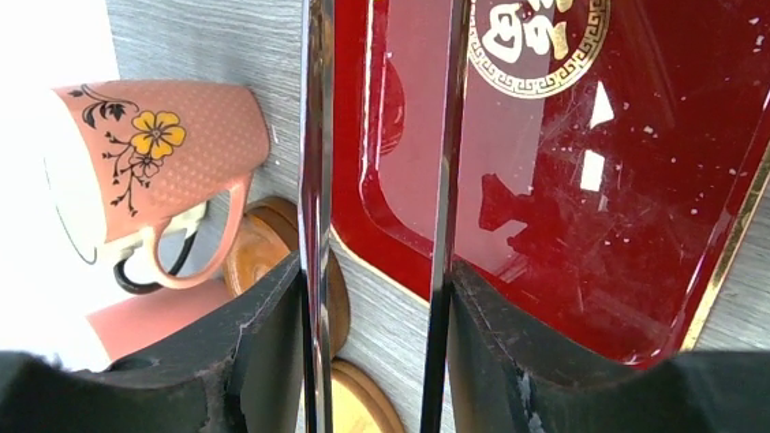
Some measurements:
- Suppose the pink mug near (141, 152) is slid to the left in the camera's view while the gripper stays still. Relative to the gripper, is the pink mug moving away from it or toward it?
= away from it
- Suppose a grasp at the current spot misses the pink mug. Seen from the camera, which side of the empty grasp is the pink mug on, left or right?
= left
